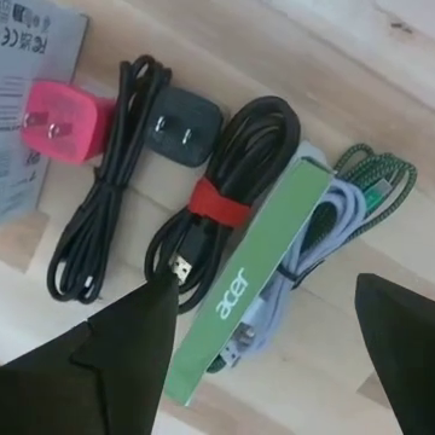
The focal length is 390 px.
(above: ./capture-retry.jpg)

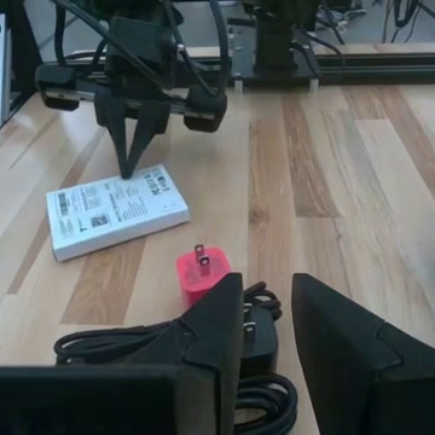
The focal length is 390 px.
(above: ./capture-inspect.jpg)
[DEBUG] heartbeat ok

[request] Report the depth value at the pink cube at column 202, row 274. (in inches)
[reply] 10.2 inches
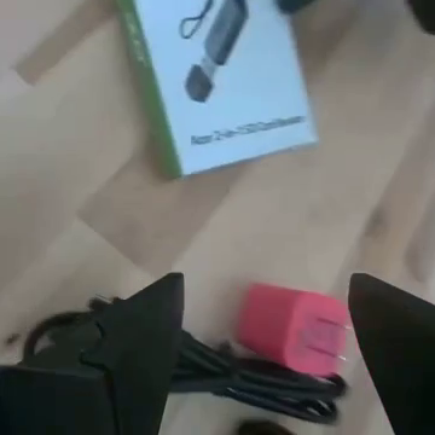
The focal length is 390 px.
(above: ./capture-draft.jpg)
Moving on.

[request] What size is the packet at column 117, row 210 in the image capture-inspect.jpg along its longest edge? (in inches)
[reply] 4.6 inches
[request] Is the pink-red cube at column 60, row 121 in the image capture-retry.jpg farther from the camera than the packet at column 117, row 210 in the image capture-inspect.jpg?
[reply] no
